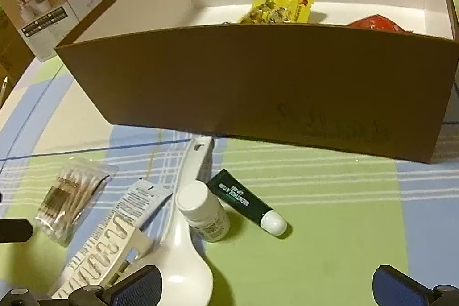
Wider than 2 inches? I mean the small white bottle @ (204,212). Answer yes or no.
No
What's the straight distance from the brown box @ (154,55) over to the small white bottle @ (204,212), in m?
Close to 0.122 metres.
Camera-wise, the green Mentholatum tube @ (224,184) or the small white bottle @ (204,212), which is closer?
That's the small white bottle.
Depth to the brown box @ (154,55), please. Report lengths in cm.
Roughly 22.3 centimetres.
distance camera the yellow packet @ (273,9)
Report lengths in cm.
Around 36.5 centimetres.
